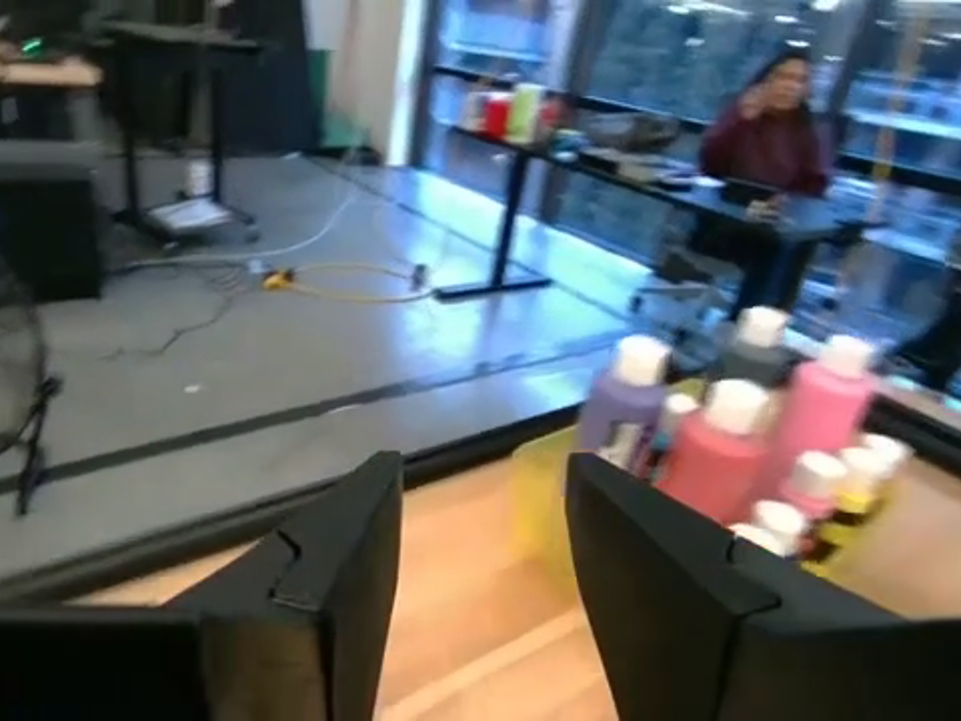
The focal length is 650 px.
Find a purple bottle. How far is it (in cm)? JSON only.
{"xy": [627, 393], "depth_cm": 39.6}
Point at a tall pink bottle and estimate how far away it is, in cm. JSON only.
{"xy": [717, 453], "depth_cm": 35.7}
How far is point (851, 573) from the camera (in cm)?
48.8
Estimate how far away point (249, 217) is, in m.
3.412
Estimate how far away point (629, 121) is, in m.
2.779
